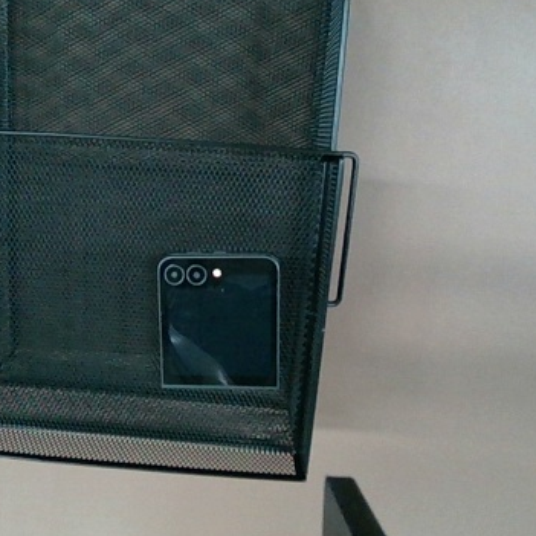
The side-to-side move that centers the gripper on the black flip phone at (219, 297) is 27 mm to the right.
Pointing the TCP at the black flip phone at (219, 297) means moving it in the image up.
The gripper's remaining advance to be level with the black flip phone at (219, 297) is 188 mm.
